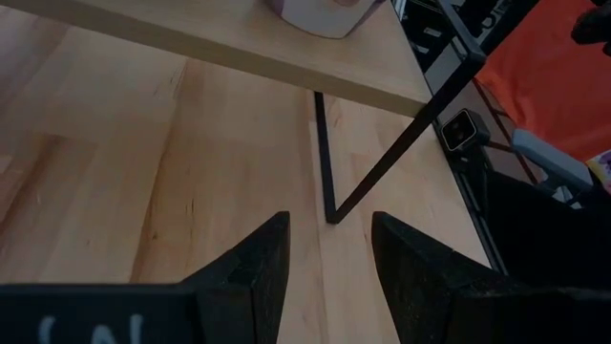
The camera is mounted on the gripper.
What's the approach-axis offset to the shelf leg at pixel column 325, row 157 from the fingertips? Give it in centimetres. 22.2
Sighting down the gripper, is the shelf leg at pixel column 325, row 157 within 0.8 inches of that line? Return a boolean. false
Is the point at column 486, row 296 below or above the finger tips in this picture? below
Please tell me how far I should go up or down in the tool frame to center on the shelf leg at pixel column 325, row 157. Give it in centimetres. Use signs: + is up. -3.9
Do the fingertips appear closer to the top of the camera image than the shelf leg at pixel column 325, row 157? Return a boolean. false
